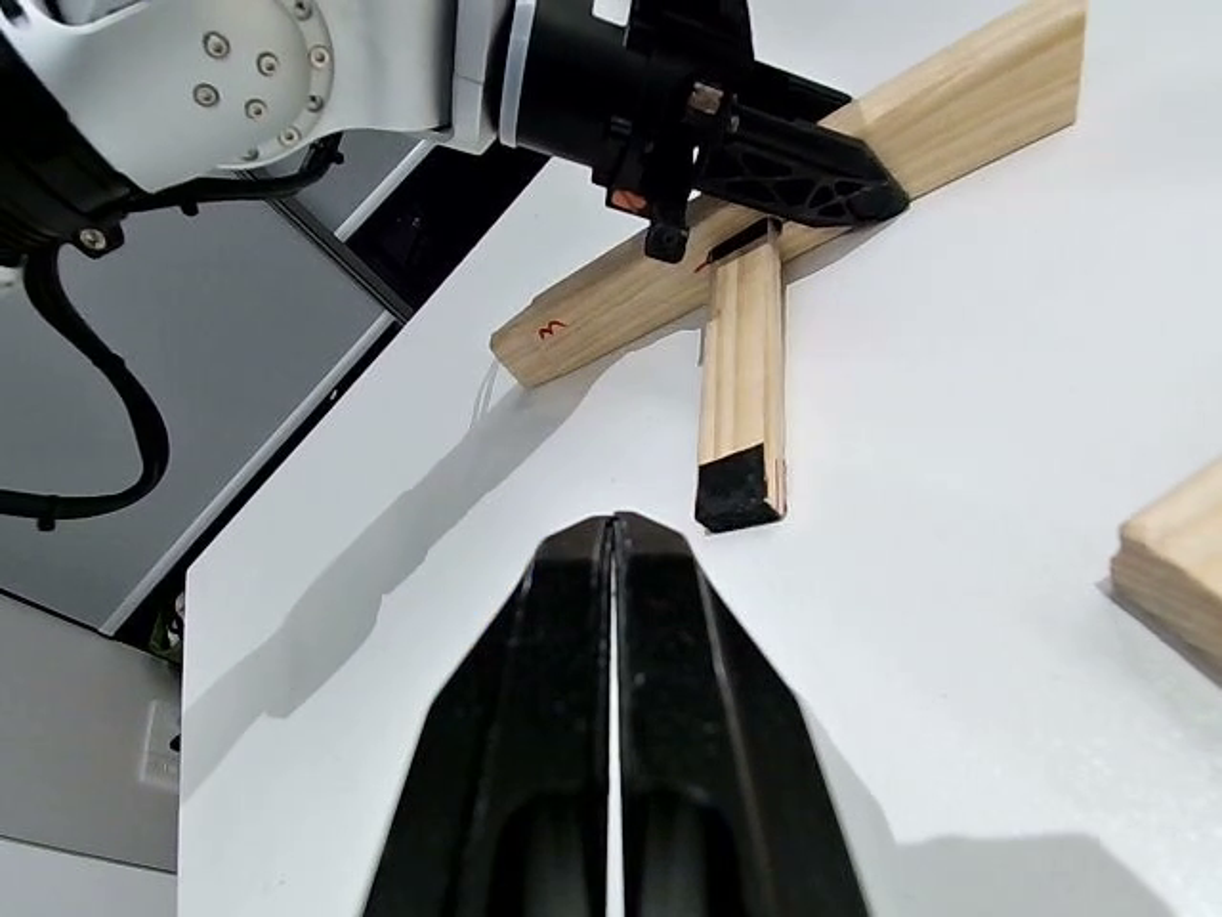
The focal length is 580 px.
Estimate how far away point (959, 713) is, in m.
0.121
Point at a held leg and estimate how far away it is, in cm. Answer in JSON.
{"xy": [938, 107], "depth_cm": 19.2}
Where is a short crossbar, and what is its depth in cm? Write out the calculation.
Pixel: (739, 373)
Edge pixels: (703, 378), (783, 378)
Size in the image = 783 − 703 = 80 px
Actual size ≈ 3.0 cm
Distance = focal length × actual size ÷ size in the image = 580 × 3.0 ÷ 80 = 21.8 cm
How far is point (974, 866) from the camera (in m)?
0.105
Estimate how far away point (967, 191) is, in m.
0.204
